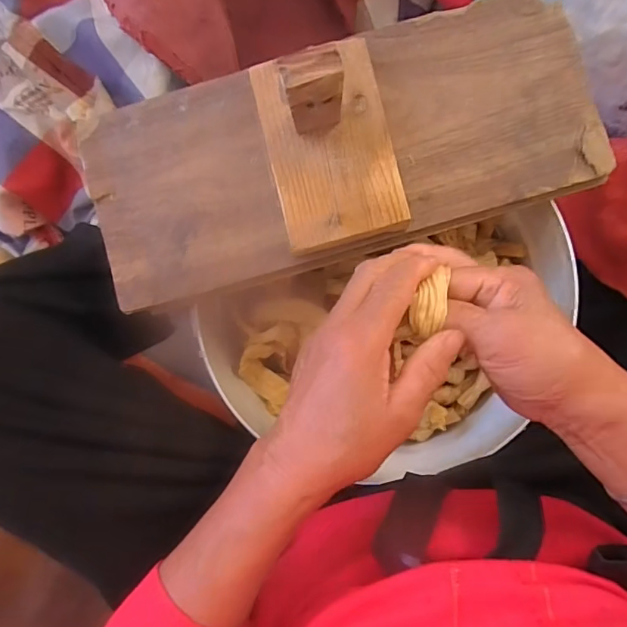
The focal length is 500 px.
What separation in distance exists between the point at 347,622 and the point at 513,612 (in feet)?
0.275

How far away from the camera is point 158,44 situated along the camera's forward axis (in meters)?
0.552

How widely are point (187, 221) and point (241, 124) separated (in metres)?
0.086

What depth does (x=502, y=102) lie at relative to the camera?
37.1 centimetres

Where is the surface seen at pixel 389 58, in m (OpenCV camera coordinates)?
(0.057, -0.192, 0.372)

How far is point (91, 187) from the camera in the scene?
394 mm

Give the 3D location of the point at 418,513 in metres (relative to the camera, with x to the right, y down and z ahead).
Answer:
(0.067, 0.127, 0.315)

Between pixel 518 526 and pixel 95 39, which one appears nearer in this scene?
pixel 518 526

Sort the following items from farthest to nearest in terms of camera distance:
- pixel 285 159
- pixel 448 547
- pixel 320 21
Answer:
pixel 320 21 → pixel 285 159 → pixel 448 547

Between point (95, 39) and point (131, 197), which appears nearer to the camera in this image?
point (131, 197)

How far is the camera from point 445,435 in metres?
0.469

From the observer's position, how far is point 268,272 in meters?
0.385

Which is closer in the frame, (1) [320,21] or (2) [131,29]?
(2) [131,29]

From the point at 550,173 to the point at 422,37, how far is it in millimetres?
140

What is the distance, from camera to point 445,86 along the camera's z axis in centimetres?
37.6

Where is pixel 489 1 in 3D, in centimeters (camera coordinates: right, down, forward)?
(13.4, -23.8, 37.4)

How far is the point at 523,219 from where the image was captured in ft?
1.457

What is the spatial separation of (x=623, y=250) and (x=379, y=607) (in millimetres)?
365

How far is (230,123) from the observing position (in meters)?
0.385

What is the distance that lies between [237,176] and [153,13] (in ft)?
0.976

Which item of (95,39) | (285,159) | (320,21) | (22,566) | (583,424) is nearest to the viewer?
(583,424)

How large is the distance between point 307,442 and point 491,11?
1.132ft

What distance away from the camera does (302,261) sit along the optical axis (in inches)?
14.99
